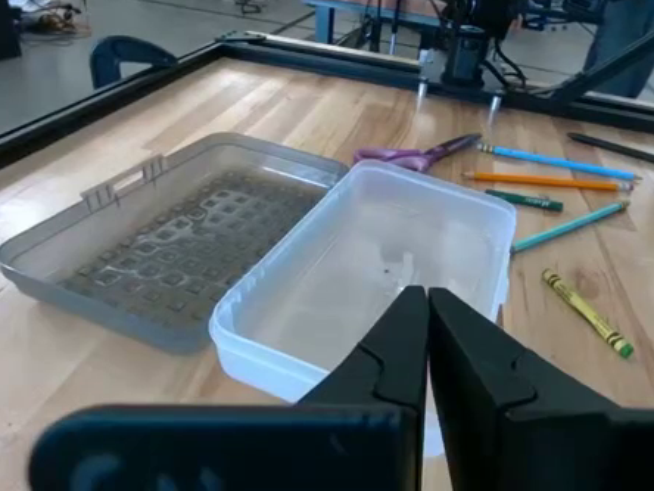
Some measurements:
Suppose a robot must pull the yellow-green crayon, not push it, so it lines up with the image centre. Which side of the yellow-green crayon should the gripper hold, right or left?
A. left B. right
A
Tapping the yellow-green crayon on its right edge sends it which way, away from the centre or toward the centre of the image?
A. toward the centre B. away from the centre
A
